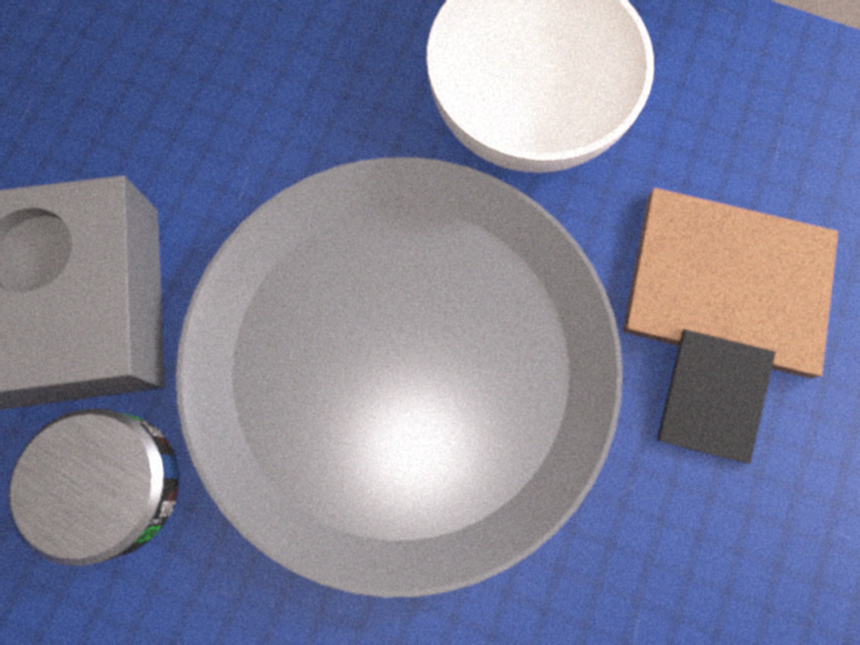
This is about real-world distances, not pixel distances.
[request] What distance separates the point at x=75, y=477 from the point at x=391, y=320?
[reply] Approx. 20 cm.
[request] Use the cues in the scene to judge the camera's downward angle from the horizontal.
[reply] Approx. 76°.
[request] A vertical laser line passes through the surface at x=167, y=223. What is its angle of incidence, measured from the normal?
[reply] Approx. 0°.
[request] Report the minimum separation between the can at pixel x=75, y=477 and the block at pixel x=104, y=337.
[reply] Approx. 1 cm.
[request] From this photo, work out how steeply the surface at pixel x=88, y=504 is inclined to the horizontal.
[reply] Approx. 0°.
